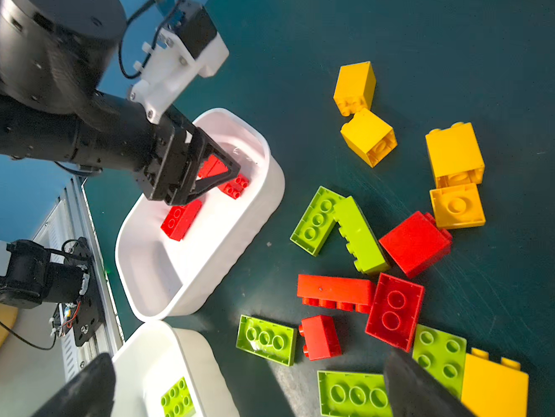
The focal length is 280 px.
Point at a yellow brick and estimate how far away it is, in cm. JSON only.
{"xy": [368, 134], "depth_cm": 27.4}
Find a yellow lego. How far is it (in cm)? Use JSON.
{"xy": [494, 384], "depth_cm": 18.6}
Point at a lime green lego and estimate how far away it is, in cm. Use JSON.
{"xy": [268, 339], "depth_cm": 29.2}
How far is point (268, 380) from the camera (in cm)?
28.5
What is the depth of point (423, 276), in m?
0.24
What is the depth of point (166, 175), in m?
0.25
